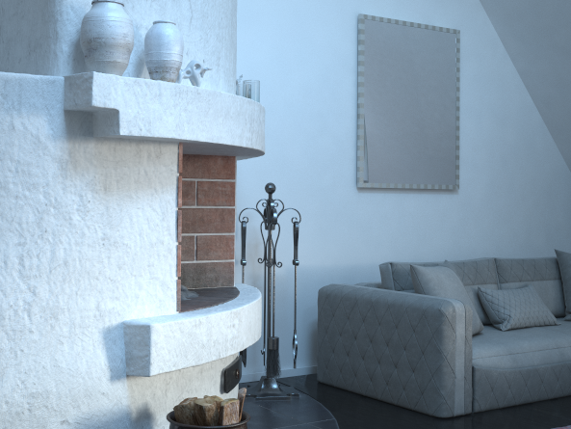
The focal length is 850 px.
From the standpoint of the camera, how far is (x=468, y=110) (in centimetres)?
649

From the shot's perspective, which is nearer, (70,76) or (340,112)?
(70,76)

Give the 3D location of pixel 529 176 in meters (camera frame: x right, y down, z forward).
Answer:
(1.94, -0.30, 6.91)

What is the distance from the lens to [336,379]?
5230mm

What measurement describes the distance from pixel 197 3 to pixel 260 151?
0.82 m

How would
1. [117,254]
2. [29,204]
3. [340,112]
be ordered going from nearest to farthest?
[29,204], [117,254], [340,112]

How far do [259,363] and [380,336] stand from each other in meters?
0.91

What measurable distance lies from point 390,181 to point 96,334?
125 inches

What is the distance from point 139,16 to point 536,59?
4.06 m

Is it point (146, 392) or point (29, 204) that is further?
point (146, 392)

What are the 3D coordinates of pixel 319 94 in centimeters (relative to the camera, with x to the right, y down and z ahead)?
(22, -79, 566)

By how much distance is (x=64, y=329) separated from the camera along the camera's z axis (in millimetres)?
3168

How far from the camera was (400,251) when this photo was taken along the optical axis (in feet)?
20.0

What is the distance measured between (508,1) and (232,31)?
119 inches

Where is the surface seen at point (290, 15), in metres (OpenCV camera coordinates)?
(0.03, -1.29, 5.51)

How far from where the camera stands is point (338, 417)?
4.54 metres

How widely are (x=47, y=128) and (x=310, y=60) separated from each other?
9.10 ft

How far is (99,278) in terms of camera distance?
10.8 feet

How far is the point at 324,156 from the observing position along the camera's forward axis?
570 centimetres

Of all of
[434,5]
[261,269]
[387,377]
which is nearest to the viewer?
[387,377]

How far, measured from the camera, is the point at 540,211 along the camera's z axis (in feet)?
23.0

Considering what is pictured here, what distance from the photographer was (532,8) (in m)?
6.28

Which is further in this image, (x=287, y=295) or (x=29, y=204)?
(x=287, y=295)
